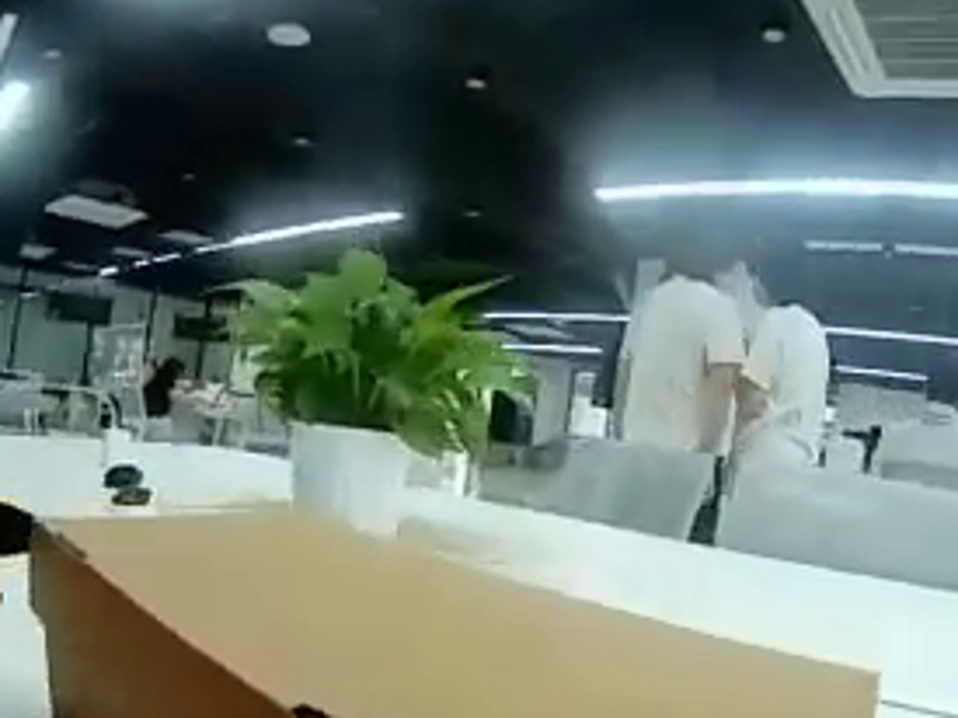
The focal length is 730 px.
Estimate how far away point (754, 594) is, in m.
0.83
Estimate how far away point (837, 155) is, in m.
3.24
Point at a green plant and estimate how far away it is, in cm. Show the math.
Location: (371, 357)
Edge pixels: (362, 426), (396, 280)
Apparent size = sqrt((396 - 362)**2 + (426 - 280)**2) = 150 px
Real size ~ 17.3 cm
Distance = focal length * real size / apparent size = 730 * 17.3 / 150 = 84.2 cm
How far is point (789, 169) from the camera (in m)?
3.50
